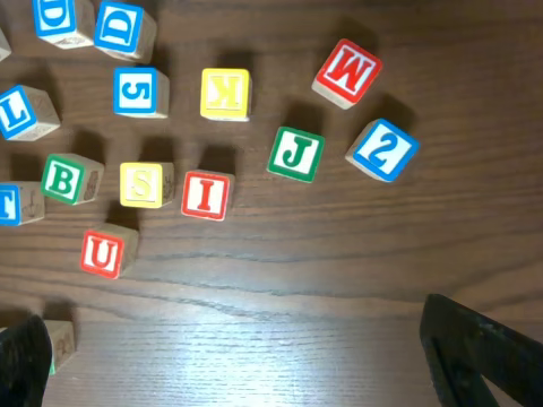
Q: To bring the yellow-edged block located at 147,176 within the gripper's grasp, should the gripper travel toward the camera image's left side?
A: yes
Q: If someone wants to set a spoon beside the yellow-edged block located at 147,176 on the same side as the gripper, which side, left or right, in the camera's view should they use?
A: right
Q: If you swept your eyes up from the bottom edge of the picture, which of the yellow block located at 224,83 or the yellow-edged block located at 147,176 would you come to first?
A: the yellow-edged block
